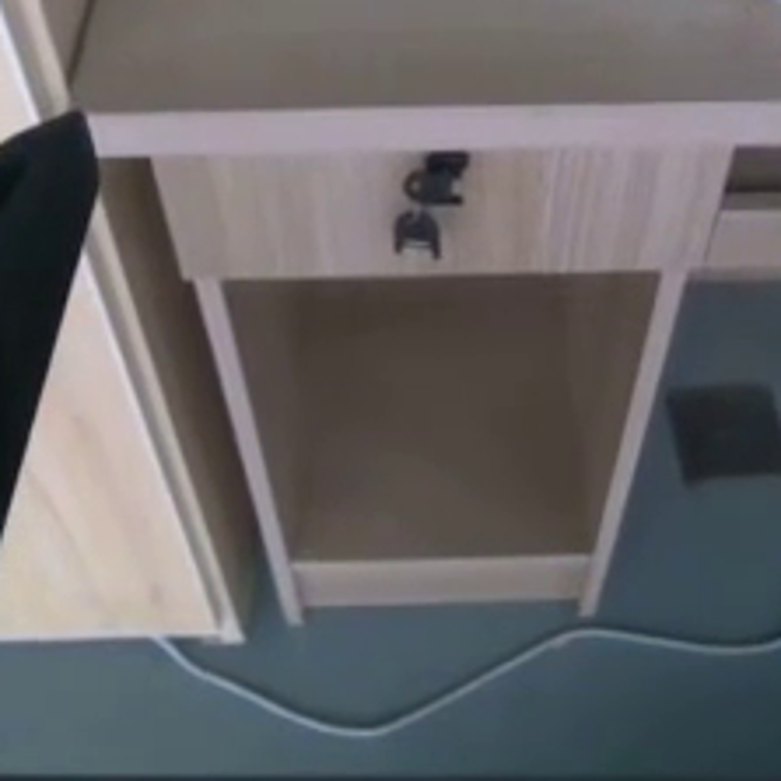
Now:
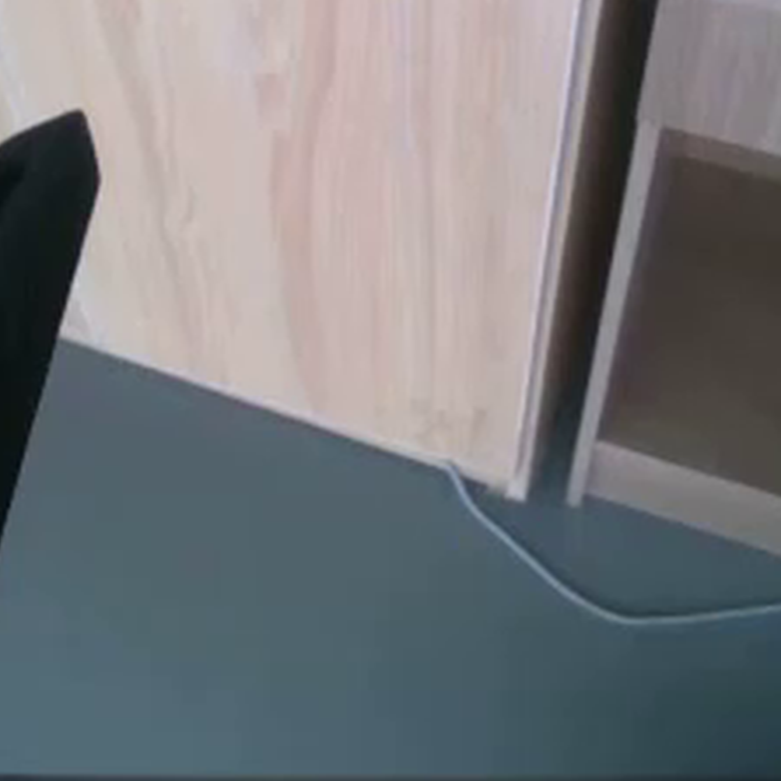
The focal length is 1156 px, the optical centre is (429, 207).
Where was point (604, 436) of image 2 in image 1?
[297, 557]
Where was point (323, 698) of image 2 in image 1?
out of view
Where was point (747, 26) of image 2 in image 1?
[256, 168]
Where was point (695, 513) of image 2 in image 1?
[416, 593]
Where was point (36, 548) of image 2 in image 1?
out of view
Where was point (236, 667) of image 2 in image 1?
out of view
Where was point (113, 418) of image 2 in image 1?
out of view
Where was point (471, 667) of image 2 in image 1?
out of view
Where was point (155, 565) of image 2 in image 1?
out of view
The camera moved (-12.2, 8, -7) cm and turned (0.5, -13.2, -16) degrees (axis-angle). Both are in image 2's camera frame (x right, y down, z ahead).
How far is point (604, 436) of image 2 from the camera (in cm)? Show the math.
In image 1: (297, 557)
Lens distortion: small
With the camera's turn undone = (297, 557) rotated by (-0.5, 13.2, 16) degrees = (468, 552)
Disparity in x = 468 − 604 = -136 px
Pixels from centre = 468 − 429 = 39 px
Depth = (focal length × move right − pixels from centre × move ahead) ÷ disparity = (1156 × (-12.2) − 39 × (-7)) ÷ (-136) = (-14103.2 − (-273)) ÷ (-136) = -13830.2 ÷ (-136) = 101.7 cm
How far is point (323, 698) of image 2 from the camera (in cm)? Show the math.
In image 1: out of view, so can't triangulate
Depth by eye ≈ 100.1 cm
